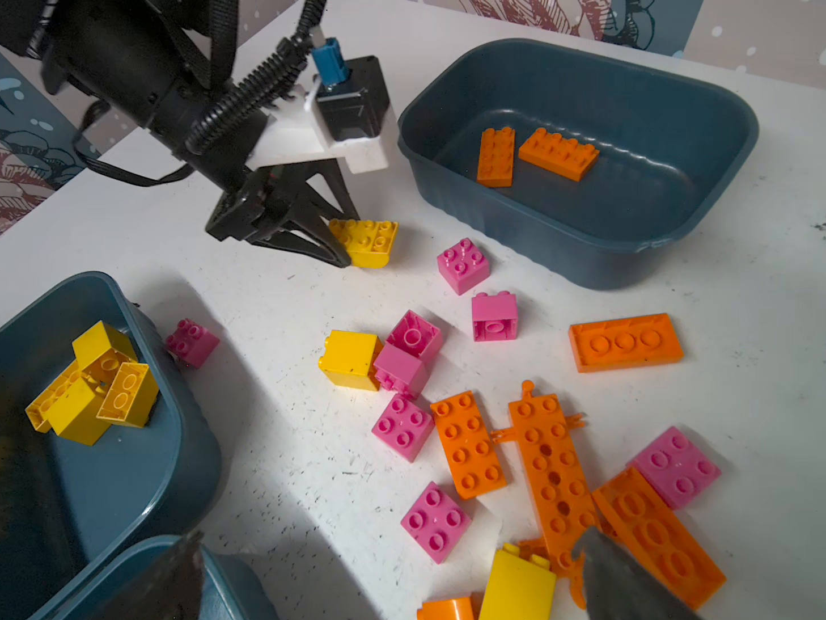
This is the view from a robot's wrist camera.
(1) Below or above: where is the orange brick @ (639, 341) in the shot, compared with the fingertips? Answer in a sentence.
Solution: The orange brick @ (639, 341) appears above the fingertips in the shot.
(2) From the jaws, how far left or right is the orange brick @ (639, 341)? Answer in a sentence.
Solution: Taken left-right from the claw, the orange brick @ (639, 341) is located 16.9 centimetres right.
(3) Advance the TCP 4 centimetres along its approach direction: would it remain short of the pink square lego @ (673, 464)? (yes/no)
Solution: Yes
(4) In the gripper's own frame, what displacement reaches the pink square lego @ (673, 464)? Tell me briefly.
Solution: Go 16.2 centimetres right, 7.4 centimetres down and 10.1 centimetres forward.
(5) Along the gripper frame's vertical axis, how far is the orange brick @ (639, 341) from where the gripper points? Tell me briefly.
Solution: The gripper should go 3.4 centimetres down.
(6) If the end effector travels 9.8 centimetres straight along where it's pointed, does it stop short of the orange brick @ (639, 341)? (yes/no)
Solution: Yes
